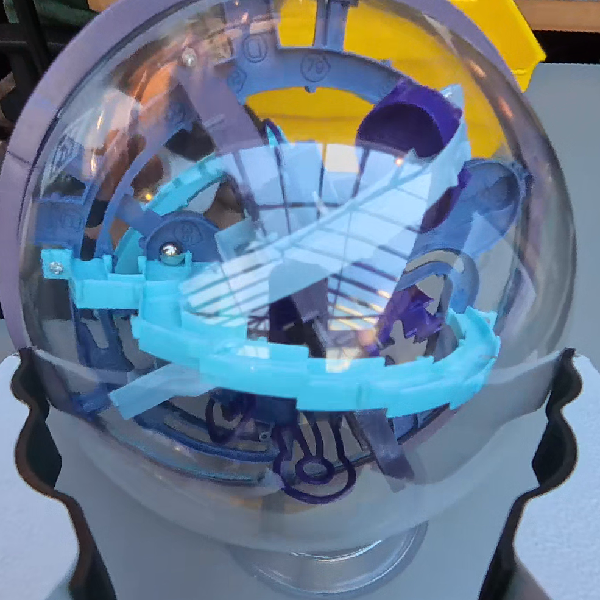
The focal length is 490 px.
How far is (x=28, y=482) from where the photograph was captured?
0.079m

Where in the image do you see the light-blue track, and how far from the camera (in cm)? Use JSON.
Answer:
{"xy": [287, 370], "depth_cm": 9.3}

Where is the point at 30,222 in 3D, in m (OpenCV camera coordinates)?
(-0.062, -0.017, 0.117)

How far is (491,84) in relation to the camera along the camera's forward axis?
0.124 meters

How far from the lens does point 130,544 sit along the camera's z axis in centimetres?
22.2

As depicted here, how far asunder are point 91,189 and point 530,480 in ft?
0.817

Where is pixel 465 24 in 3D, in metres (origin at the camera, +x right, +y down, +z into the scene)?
(0.039, -0.063, 0.125)

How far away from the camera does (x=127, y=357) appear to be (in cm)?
11.5

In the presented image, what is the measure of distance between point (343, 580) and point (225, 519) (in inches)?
5.16

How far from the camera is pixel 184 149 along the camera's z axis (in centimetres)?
11.5

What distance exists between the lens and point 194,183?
0.372 ft

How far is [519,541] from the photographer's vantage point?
67 millimetres

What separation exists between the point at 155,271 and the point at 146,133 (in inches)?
1.25

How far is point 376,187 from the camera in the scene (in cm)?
11.1
